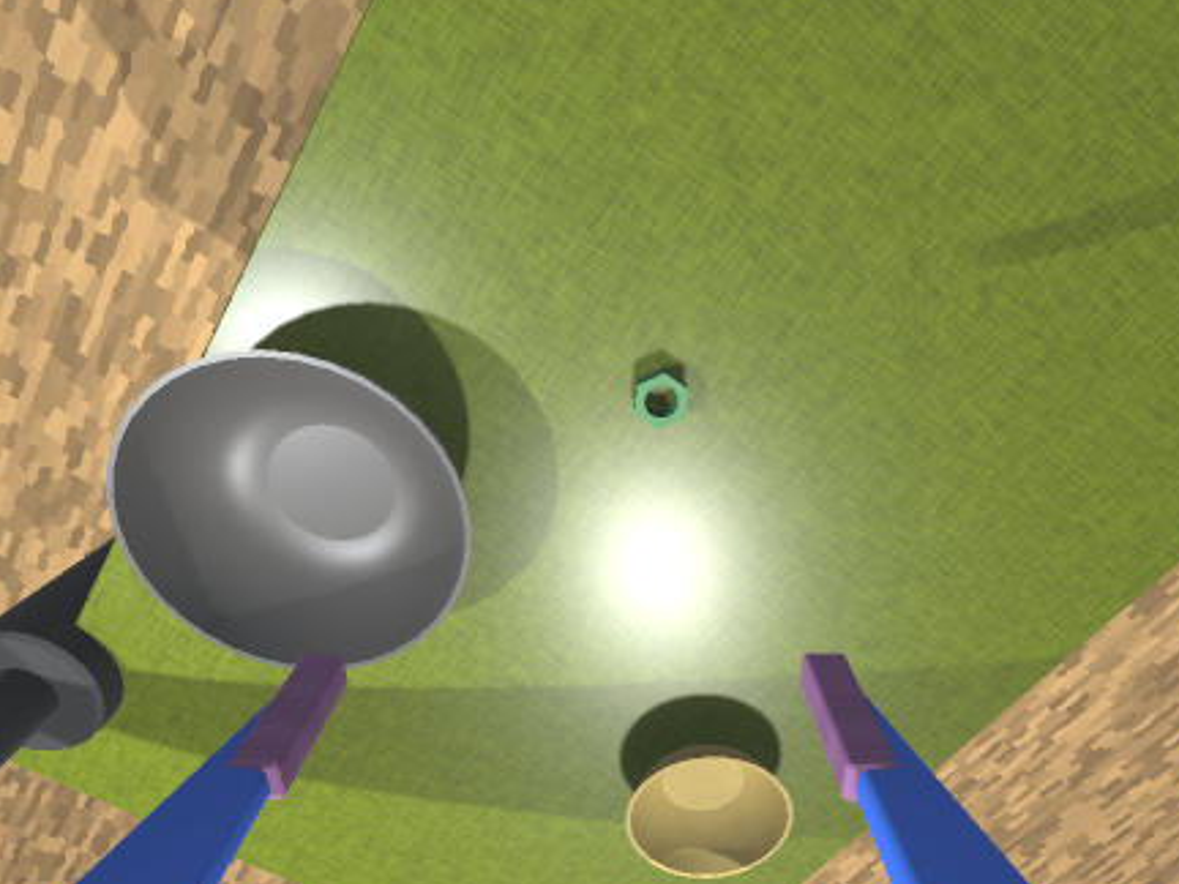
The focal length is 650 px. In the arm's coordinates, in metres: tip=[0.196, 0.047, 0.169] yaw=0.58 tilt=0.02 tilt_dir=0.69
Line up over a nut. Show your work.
Nut: pixel (667, 413)
Spot straight below the gripper: (594, 374)
Error right in the picture ~ 0.037 m
Error up in the picture ~ -0.018 m
Picture right, in the arm's axes = (cos(yaw), sin(yaw)) = (cos(0.58), sin(0.58)) = (0.836, 0.548)
Picture up, in the arm's axes = (-sin(yaw), cos(yaw)) = (-0.548, 0.836)
Move = error right * picture right + error up * picture up = 0.037 * (0.836, 0.548) + (-0.018) * (-0.548, 0.836) = (0.041, 0.005) m
New position = tip + move = (0.196, 0.047) + (0.041, 0.005) = (0.237, 0.052) m
Length of the move = sqrt(0.041**2 + 0.005**2) = 0.041 m
Lined up already (within 0.02 m)? 0.041 >= 0.02, so no
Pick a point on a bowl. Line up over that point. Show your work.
Bowl: pixel (290, 508)
Spot straight below the gripper: (594, 374)
Error right in the picture ~ -0.168 m
Error up in the picture ~ -0.073 m
Picture right, in the arm's axes = (cos(yaw), sin(yaw)) = (cos(0.58), sin(0.58)) = (0.836, 0.548)
Picture up, in the arm's axes = (-sin(yaw), cos(yaw)) = (-0.548, 0.836)
Move = error right * picture right + error up * picture up = -0.168 * (0.836, 0.548) + (-0.073) * (-0.548, 0.836) = (-0.100, -0.153) m
New position = tip + move = (0.196, 0.047) + (-0.100, -0.153) = (0.096, -0.106) m
Length of the move = sqrt((-0.100)**2 + (-0.153)**2) = 0.183 m
Lined up already (within 0.02 m)? 0.183 >= 0.02, so no
